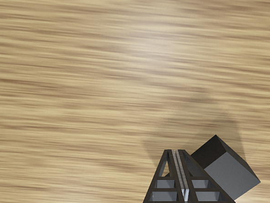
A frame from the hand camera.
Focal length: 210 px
Who is nearer to the camera, point 8,173 or point 193,19? point 193,19
What distance is the block at 225,168 from the camera at? Answer in metres. Just the number. 0.188
Which is at less depth: point 234,138 or point 87,46? point 87,46
What's the range from the camera to point 61,198? Answer in metres. Just the number. 0.243
Depth reading at point 173,149? Answer in metres. Just the number. 0.215
Please tell me the depth of point 93,140 as seen from the camera. Answer in metres. Just the number. 0.212
What's the 3D distance point 87,46 to the block at 225,168? Answer in metres. Just the number. 0.161
